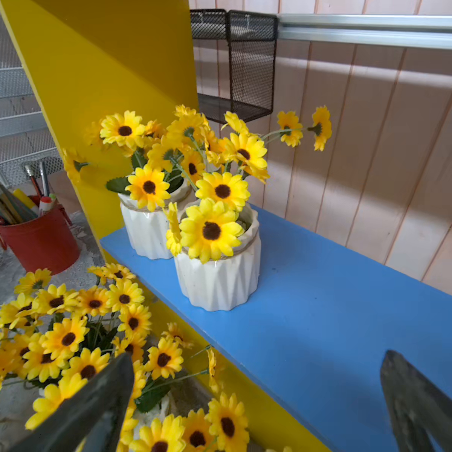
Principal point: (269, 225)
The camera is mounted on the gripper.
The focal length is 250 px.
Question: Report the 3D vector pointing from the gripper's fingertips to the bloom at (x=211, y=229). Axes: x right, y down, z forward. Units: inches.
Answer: (-1.2, -1.8, 2.4)

